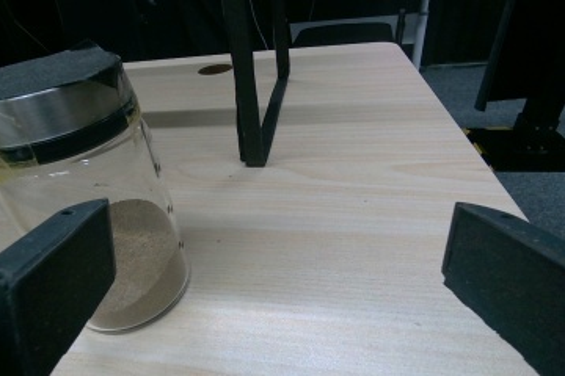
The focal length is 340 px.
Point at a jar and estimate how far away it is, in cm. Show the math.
Pixel: (74, 179)
Edge pixels: (14, 218), (155, 158)
Apparent span = sqrt((155 - 14)**2 + (218 - 158)**2) = 153 px
Real span ~ 5.0 cm
Depth = focal length * real span / apparent span = 340 * 5.0 / 153 = 11.1 cm
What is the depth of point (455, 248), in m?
0.08
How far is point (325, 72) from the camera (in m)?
0.41
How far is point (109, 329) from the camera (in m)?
0.15
